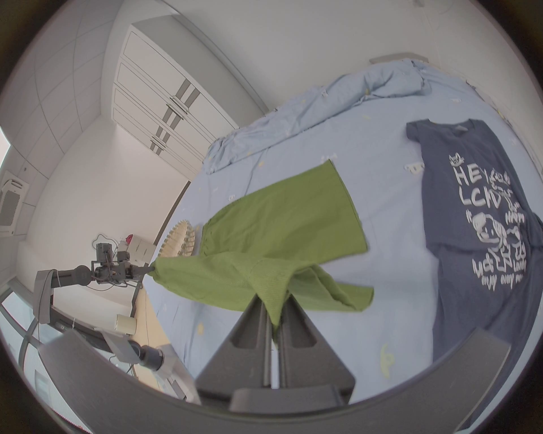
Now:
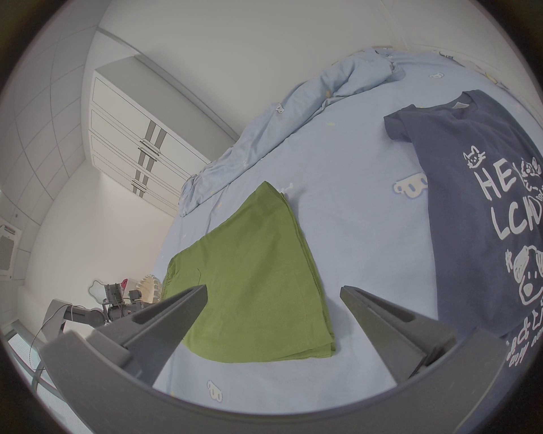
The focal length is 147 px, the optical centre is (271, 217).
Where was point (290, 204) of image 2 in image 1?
[335, 166]
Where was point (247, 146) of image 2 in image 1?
[291, 118]
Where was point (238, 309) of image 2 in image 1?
[296, 229]
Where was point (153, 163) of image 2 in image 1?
[179, 121]
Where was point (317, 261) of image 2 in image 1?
[355, 200]
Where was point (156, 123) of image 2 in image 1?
[191, 82]
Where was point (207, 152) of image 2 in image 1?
[236, 117]
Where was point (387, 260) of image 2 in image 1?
[396, 201]
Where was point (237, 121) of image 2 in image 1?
[268, 92]
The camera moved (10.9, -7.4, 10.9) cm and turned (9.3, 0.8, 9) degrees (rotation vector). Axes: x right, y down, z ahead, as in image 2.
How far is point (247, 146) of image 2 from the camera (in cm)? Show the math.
In image 1: (291, 118)
Lens distortion: too large to triangulate
Depth by eye ≈ 52.4 cm
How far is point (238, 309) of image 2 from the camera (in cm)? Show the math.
In image 1: (296, 229)
Lens distortion: too large to triangulate
Depth by eye ≈ 20.3 cm
